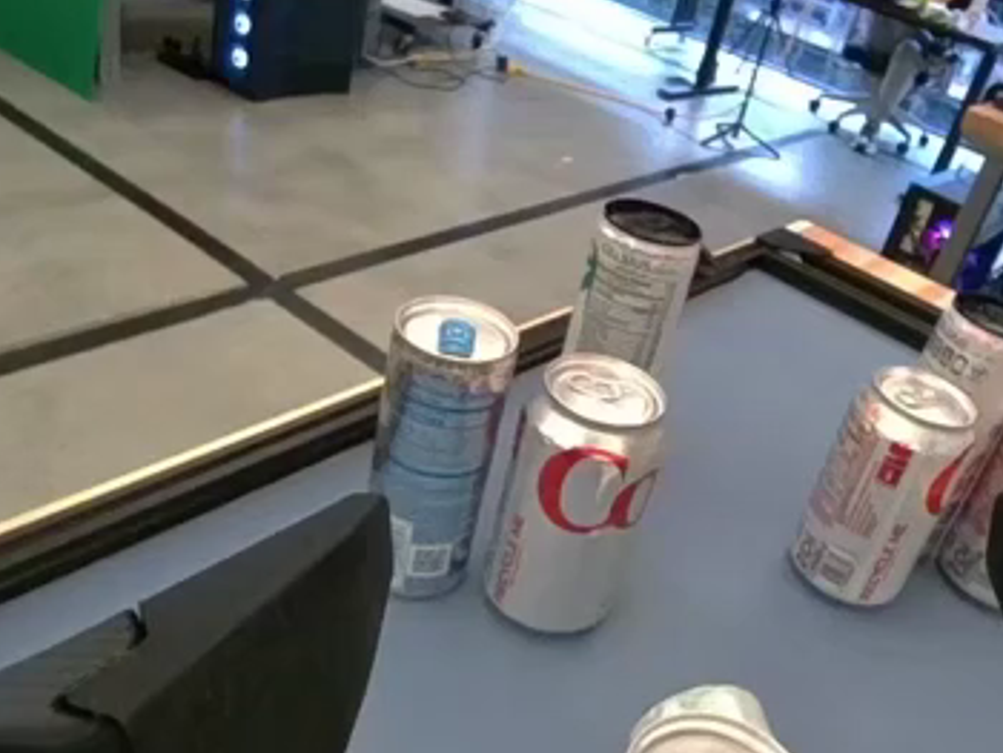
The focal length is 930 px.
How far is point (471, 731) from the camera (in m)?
0.395
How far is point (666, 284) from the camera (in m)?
0.477
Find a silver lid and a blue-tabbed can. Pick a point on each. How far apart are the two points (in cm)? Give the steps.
Silver lid: at (600, 387), depth ≈ 40.7 cm
Blue-tabbed can: at (454, 353), depth ≈ 38.3 cm
Gap in the image plane ≈ 6.2 cm
Depth gap = 40.7 − 38.3 = 2.4 cm
Total distance = √(gap in the image plane² + depth gap²) = √(6.2² + 2.4²) = 6.6 cm
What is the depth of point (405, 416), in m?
0.393
